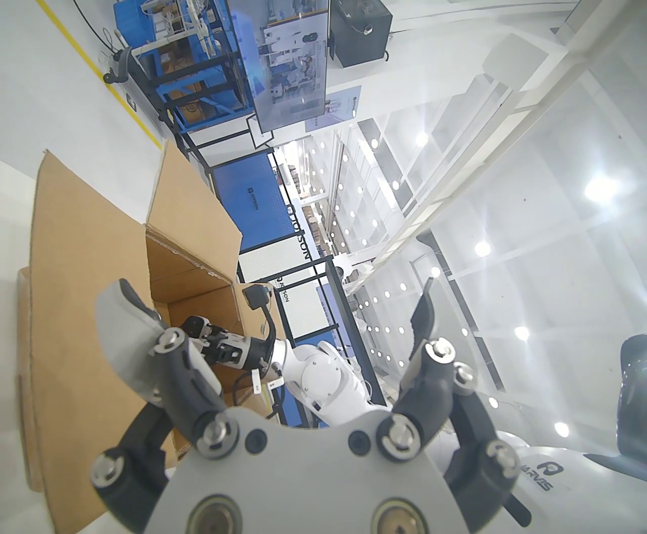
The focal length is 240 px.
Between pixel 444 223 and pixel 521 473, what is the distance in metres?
5.77

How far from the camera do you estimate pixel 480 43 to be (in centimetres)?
302.7

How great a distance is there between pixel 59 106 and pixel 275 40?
1.70 m

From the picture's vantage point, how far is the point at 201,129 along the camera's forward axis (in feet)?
9.98

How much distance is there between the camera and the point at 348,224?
6.59 m

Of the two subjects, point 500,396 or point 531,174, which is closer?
point 531,174

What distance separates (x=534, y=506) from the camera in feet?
0.93

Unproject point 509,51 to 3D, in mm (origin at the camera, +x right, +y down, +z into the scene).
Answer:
(2760, -3025, 2972)

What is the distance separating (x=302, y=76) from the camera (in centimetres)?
232.6

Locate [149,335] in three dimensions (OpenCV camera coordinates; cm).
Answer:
(-5.2, 2.1, 7.7)

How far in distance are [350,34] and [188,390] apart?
12.504ft

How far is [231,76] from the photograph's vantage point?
2.19m

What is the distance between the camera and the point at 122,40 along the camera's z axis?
6.599ft

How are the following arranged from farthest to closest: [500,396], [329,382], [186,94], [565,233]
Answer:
1. [500,396]
2. [565,233]
3. [186,94]
4. [329,382]

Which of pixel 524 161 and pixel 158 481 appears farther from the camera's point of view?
pixel 524 161

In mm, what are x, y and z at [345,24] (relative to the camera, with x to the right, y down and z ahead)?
(412, -2790, 2566)

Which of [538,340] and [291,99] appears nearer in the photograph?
[291,99]

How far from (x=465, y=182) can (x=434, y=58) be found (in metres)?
2.21

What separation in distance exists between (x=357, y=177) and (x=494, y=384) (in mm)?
5569

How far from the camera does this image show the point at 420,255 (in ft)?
20.11

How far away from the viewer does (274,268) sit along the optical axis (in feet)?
10.86

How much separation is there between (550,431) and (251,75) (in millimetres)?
6964

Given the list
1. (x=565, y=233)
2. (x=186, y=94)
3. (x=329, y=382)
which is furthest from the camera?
(x=565, y=233)
